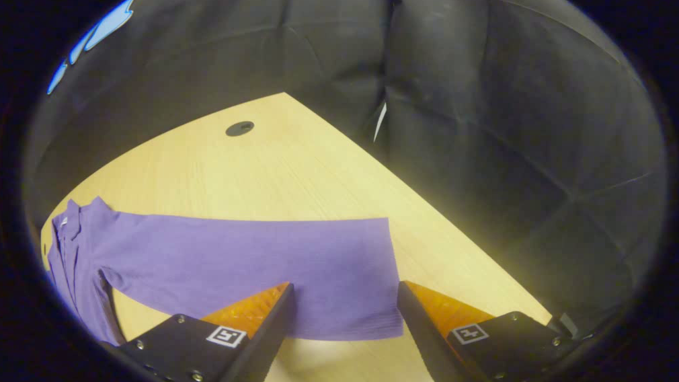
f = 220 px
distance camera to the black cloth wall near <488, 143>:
34.9 centimetres
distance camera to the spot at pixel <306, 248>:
17.0 centimetres
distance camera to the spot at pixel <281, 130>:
32.6 centimetres
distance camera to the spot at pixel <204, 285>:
13.4 centimetres
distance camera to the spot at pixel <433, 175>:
49.1 centimetres
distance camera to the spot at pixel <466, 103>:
34.6 centimetres
